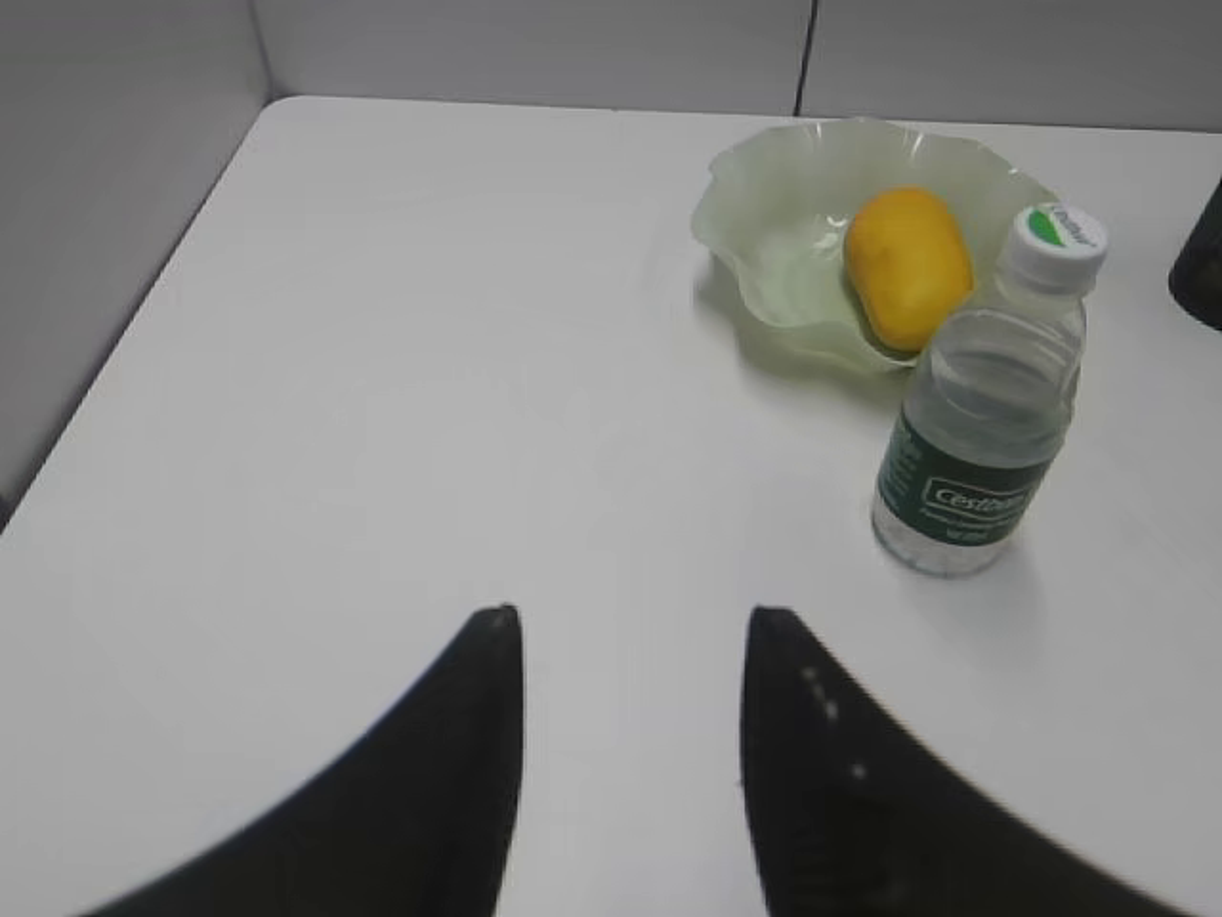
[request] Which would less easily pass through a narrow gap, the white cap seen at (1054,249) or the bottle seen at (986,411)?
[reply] The bottle
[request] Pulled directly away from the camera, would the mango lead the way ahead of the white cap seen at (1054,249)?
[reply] Yes
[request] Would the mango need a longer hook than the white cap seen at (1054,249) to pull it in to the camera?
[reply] Yes
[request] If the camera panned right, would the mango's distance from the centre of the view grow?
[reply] No
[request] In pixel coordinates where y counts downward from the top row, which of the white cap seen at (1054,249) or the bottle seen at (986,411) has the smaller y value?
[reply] The white cap
